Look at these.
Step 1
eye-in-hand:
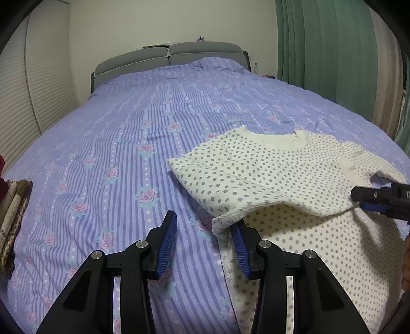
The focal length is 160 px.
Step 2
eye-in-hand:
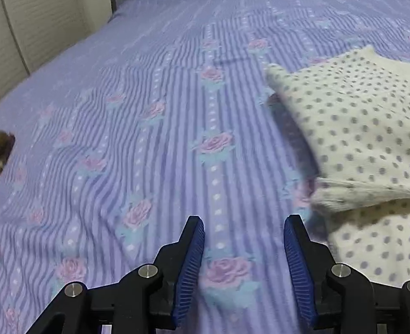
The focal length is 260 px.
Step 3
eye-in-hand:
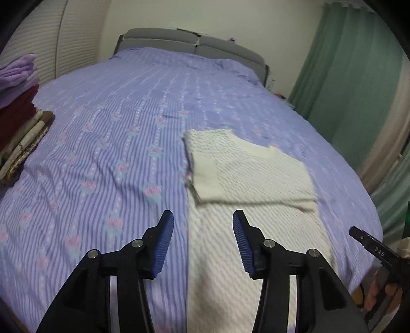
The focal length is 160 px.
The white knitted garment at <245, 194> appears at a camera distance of 225 mm.
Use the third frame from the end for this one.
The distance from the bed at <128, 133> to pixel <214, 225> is 225 mm.
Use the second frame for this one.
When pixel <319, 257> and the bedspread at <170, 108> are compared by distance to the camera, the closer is pixel <319, 257>.
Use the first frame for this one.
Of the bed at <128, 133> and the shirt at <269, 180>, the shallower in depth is the shirt.
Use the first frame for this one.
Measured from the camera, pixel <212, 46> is 1354 mm away.
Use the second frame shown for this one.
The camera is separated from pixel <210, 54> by 249 mm.
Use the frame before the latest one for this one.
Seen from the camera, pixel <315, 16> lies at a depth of 284 mm.
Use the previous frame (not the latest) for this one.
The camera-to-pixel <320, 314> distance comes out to 58 mm.
